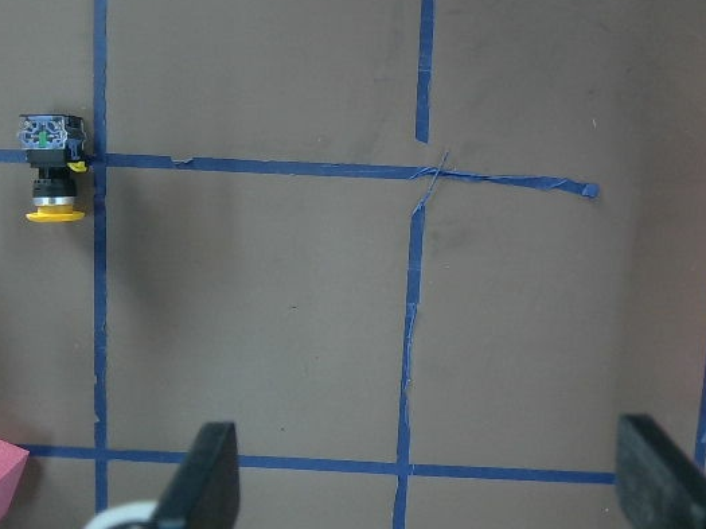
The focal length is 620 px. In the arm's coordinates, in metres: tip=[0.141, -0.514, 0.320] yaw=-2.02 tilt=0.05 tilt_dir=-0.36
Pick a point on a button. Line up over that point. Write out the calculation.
Button: at (50, 166)
Spot straight below the gripper: (398, 261)
Error right in the picture ~ -0.246 m
Error up in the picture ~ 0.079 m
Picture right, in the arm's axes = (cos(yaw), sin(yaw)) = (cos(-2.02), sin(-2.02)) = (-0.434, -0.901)
Picture up, in the arm's axes = (-sin(yaw), cos(yaw)) = (0.901, -0.434)
Move = error right * picture right + error up * picture up = -0.246 * (-0.434, -0.901) + 0.079 * (0.901, -0.434) = (0.178, 0.187) m
New position = tip + move = (0.141, -0.514) + (0.178, 0.187) = (0.319, -0.327) m
Distance to move = sqrt(0.178**2 + 0.187**2) = 0.258 m
Lined up before moving (within 0.02 m)? 0.258 >= 0.02, so no
